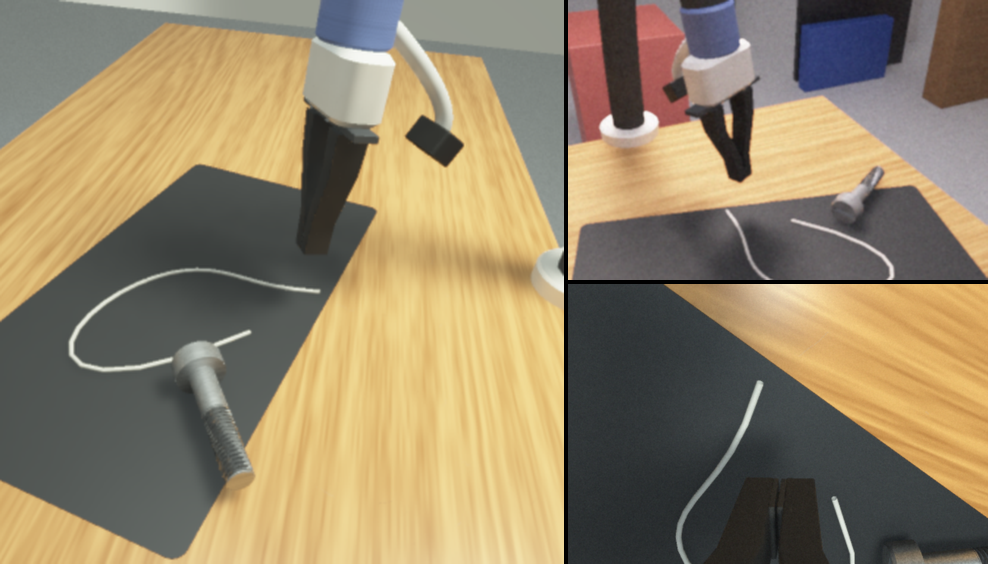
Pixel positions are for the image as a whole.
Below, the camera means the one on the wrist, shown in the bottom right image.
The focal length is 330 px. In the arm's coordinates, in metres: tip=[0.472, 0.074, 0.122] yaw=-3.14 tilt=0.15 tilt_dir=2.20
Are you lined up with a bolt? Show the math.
Bolt: at (970, 561)
Spot straight below the gripper: (780, 412)
Offset right in the picture ≈ 0.116 m
Offset up in the picture ≈ -0.101 m
Picture right, in the arm's axes = (cos(yaw), sin(yaw)) = (cos(-3.14), sin(-3.14)) = (-1.000, -0.002)
Picture up, in the arm's axes = (-sin(yaw), cos(yaw)) = (0.002, -1.000)
Move = offset right × picture right + offset up × picture up = 0.116 × (-1.000, -0.002) + (-0.101) × (0.002, -1.000) = (-0.116, 0.101) m
Goal = tip + move = (0.472, 0.074) + (-0.116, 0.101) = (0.356, 0.175) m
Distance to move = √((-0.116)² + 0.101²) = 0.154 m
Lined up (within 0.02 m)? 0.154 ≥ 0.02, so no
